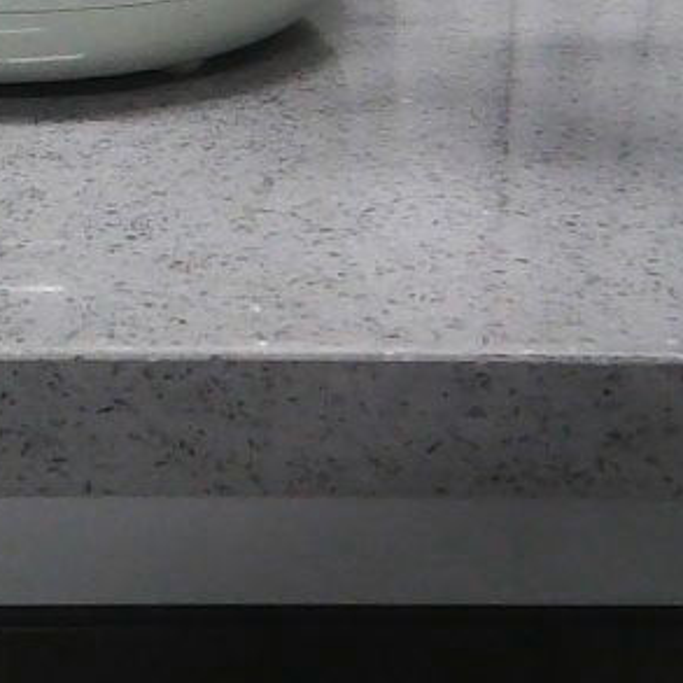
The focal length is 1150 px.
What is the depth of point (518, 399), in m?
0.25
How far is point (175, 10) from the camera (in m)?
0.37
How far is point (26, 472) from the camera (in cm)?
26.2
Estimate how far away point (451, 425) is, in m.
0.26
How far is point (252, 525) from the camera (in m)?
0.29
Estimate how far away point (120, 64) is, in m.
0.37
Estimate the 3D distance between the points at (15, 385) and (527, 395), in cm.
11.3
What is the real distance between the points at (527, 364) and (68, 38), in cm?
18.1
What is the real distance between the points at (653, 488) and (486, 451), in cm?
4.0
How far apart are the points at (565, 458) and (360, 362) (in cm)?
5.3
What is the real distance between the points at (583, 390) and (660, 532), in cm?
6.7
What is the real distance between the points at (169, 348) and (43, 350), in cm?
2.8
